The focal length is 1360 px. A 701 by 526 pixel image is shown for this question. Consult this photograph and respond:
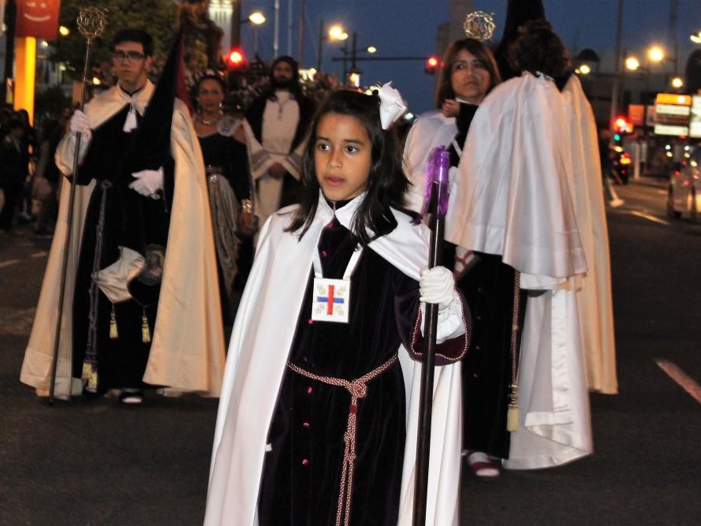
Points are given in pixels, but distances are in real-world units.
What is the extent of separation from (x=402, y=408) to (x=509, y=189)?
2297mm

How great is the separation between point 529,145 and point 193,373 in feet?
8.23

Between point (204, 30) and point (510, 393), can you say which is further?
point (204, 30)

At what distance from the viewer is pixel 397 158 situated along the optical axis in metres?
4.10

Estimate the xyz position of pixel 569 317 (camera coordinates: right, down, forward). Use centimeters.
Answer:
(103, 26, 637)

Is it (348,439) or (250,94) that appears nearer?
(348,439)

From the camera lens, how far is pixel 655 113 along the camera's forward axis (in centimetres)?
6547

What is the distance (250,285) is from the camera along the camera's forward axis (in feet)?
13.3

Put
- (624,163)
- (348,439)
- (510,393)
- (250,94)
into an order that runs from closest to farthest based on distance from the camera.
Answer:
(348,439), (510,393), (250,94), (624,163)

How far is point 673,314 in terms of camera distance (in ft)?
41.6

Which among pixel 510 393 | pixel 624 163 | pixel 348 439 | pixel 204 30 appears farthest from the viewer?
pixel 624 163

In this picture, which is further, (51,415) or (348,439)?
(51,415)

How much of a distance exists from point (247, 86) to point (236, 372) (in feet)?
37.0

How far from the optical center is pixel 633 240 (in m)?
21.9

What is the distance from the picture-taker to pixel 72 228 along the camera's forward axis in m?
7.71

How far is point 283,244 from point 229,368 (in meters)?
0.41

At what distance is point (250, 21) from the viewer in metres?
52.1

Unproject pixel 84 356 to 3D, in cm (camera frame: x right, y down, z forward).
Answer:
(-148, 52, 756)

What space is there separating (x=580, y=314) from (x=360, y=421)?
10.7 ft

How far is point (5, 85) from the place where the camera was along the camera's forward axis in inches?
1130

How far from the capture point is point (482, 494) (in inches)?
239

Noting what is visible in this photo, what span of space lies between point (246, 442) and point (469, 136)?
2685mm

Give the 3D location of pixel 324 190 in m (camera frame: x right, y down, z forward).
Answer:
(-0.08, -0.21, 4.00)
